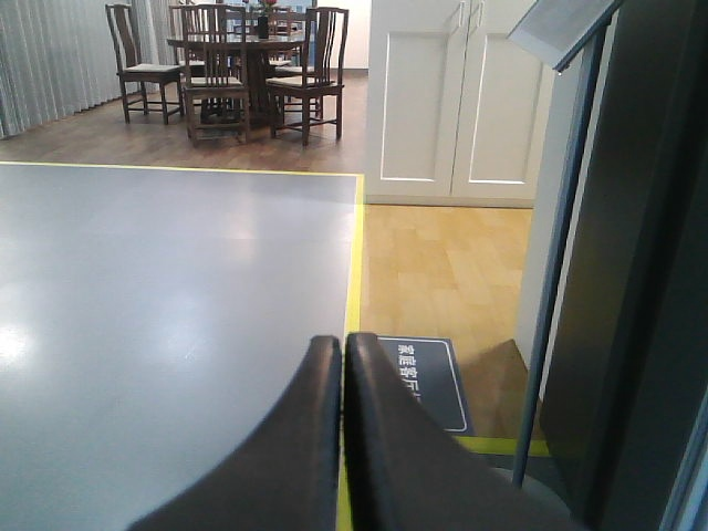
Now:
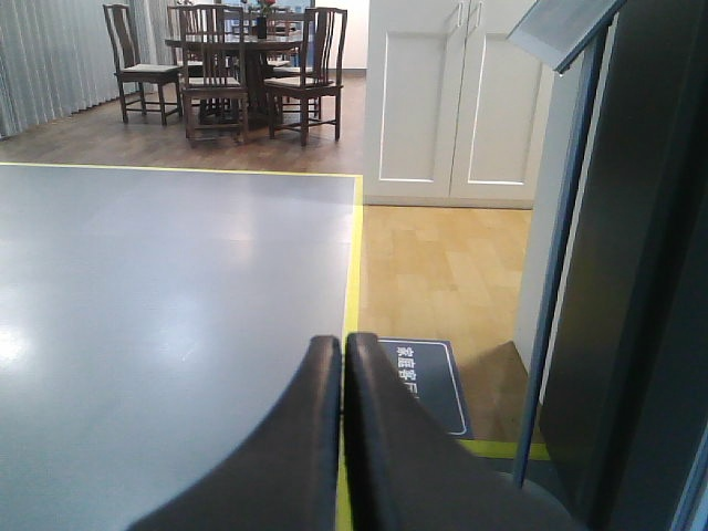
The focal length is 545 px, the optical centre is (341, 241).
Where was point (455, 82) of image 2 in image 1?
[456, 81]
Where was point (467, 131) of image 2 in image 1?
[468, 130]
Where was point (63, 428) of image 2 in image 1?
[66, 425]
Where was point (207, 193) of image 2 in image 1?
[209, 192]
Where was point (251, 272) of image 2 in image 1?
[253, 271]
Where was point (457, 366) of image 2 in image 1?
[458, 364]
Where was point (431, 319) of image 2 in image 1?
[432, 317]
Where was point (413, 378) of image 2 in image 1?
[414, 376]
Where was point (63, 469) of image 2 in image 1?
[66, 466]
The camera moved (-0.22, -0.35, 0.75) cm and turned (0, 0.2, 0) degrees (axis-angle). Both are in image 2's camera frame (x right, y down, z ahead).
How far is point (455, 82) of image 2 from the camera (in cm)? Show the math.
Match in image 1: (456, 81)
Lens distortion: small
Without the rotation = (456, 81) rotated by (0, -0.2, 0) degrees = (454, 81)
Parallax in x = 454 - 455 = -1 px, too small to triangulate
Estimated depth ≈ 277.0 cm
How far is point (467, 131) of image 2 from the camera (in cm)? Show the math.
Match in image 1: (468, 130)
Lens distortion: small
Without the rotation = (468, 130) rotated by (0, -0.2, 0) degrees = (466, 130)
Parallax in x = 466 - 467 = -1 px, too small to triangulate
Estimated depth ≈ 287.7 cm
